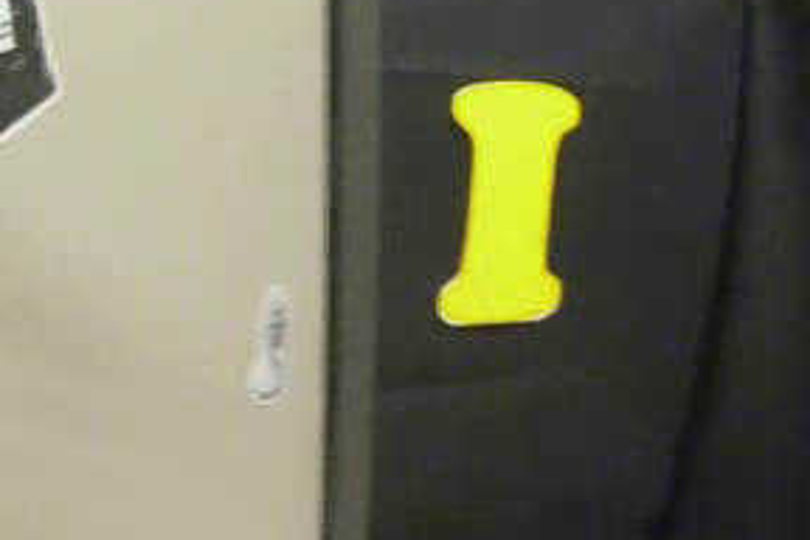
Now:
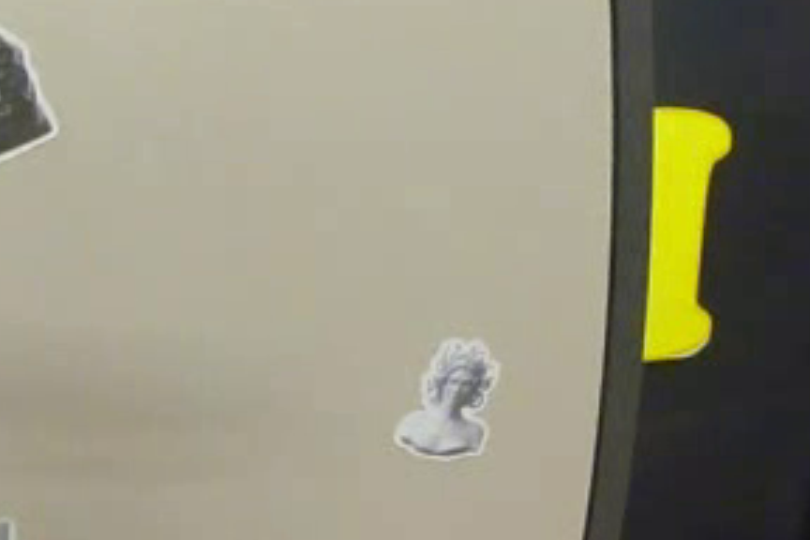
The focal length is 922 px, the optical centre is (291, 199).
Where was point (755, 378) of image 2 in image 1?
[606, 342]
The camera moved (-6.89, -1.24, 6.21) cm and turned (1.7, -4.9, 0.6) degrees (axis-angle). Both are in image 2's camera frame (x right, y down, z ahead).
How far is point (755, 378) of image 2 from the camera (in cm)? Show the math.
In image 1: (606, 342)
Lens distortion: too large to triangulate
Estimated depth ~ 99.7 cm
